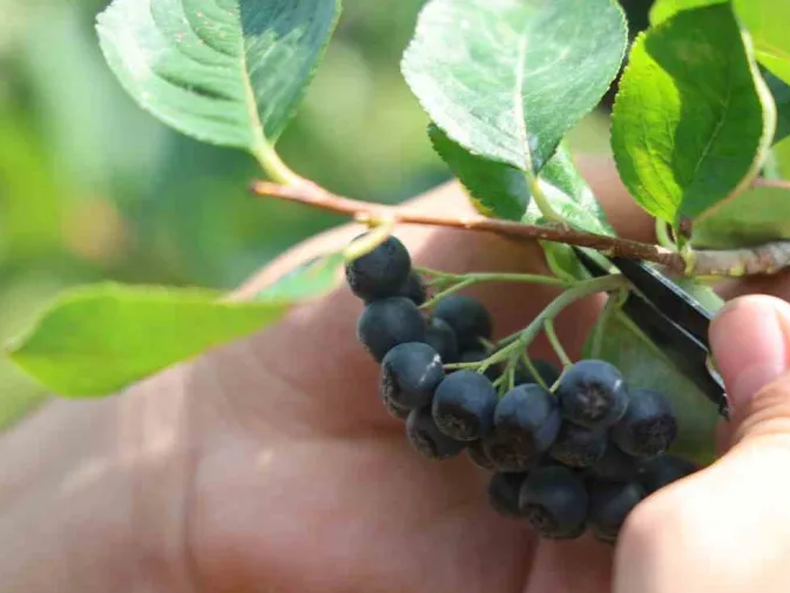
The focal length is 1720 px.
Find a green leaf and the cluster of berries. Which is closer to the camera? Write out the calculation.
Green leaf: pixel (129, 334), depth ≈ 27.4 cm
Cluster of berries: pixel (521, 426), depth ≈ 32.6 cm
Compare the depths: 27.4 < 32.6
Closer to the camera: green leaf
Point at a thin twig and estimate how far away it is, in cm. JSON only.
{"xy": [473, 223], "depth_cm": 31.3}
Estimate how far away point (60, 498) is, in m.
0.470
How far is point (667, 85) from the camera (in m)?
0.315
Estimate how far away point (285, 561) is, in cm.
43.7
